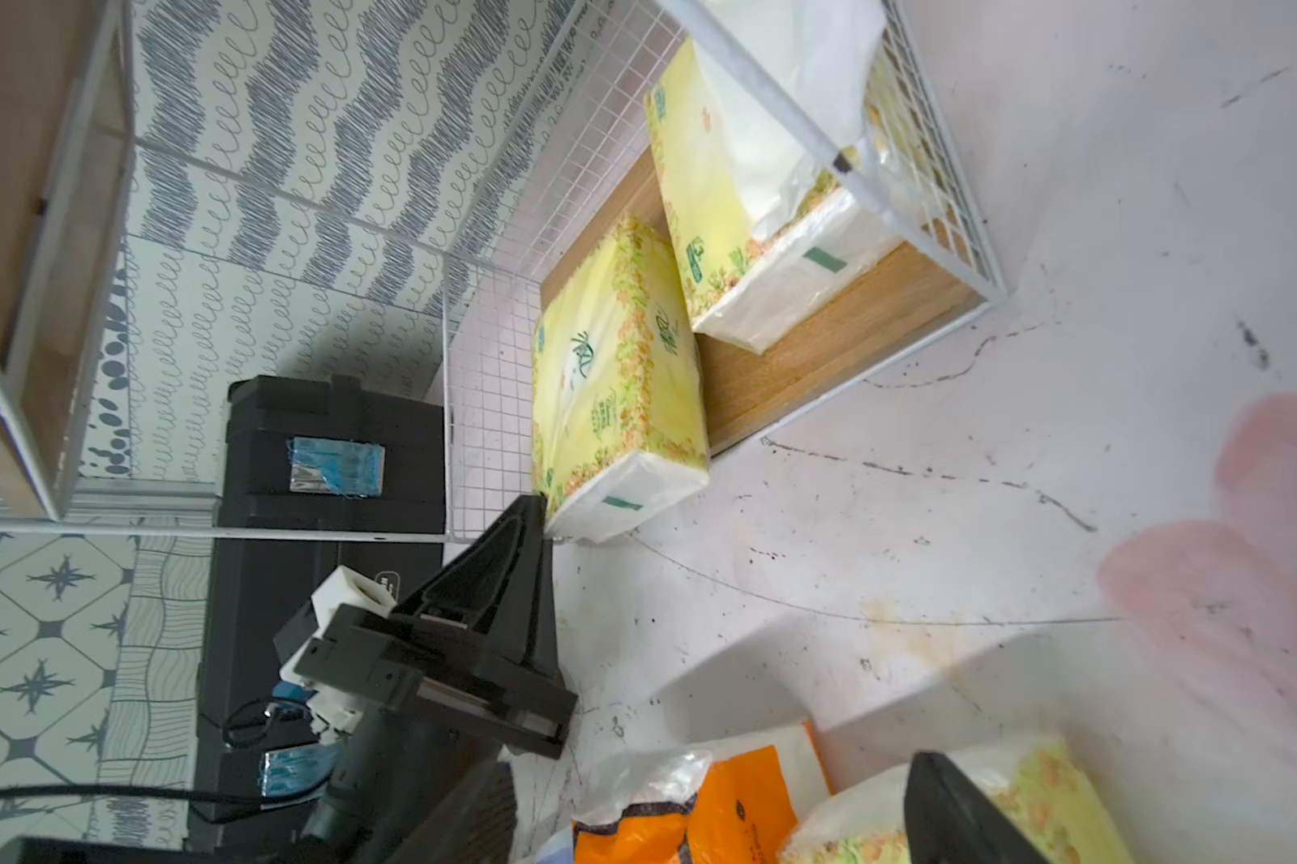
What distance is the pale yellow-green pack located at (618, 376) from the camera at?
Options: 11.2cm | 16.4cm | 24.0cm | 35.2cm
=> 24.0cm
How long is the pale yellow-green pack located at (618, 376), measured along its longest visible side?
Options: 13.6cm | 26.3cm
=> 13.6cm
